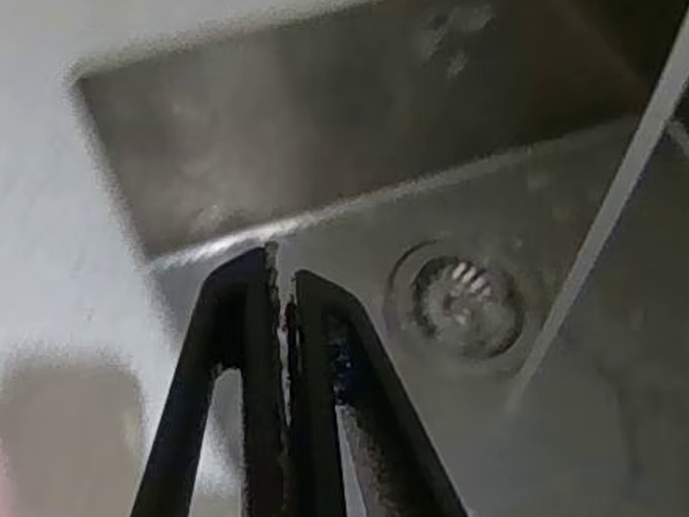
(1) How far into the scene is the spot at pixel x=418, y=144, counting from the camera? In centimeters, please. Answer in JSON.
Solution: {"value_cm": 76.2}
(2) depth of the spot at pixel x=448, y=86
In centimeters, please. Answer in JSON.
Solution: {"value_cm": 72.5}
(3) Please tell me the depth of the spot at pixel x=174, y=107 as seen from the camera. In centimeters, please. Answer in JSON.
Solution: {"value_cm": 61.8}
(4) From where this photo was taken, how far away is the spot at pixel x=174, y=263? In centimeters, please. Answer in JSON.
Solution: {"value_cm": 73.7}
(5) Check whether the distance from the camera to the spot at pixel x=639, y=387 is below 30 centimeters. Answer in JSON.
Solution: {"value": false}
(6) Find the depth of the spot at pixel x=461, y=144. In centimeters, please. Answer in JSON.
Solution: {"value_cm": 79.2}
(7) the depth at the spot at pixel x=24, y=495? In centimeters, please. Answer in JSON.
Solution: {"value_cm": 42.4}
